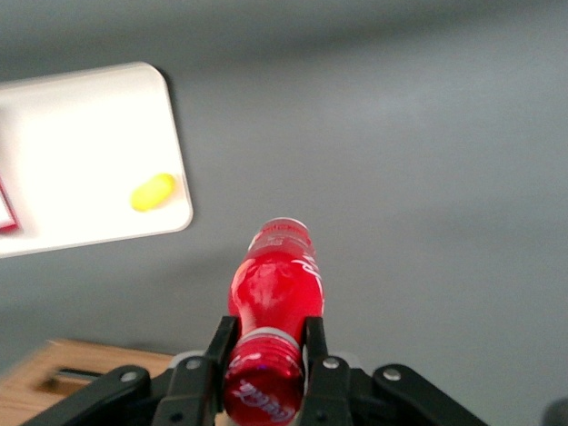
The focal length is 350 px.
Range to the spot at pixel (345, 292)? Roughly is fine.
0.60 m
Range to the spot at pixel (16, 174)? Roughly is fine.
0.59 m
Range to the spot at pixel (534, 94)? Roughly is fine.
0.53 m
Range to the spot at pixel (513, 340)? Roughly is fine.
0.60 m
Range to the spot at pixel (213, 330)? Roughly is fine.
0.63 m
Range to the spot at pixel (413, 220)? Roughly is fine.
0.57 m
